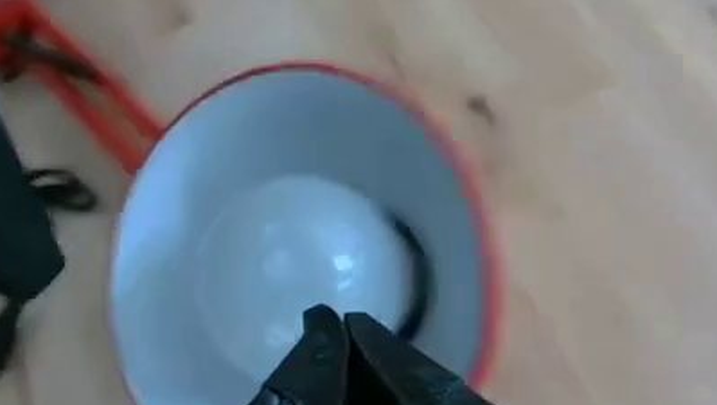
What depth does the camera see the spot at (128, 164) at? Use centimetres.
32.5
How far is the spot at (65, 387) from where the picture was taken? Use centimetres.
28.6
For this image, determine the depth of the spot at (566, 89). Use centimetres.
30.0
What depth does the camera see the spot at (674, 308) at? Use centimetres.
25.8
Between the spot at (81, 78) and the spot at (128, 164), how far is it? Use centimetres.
7.4
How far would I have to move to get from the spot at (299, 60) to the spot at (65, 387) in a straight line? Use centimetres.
22.0
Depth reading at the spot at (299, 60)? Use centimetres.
33.0
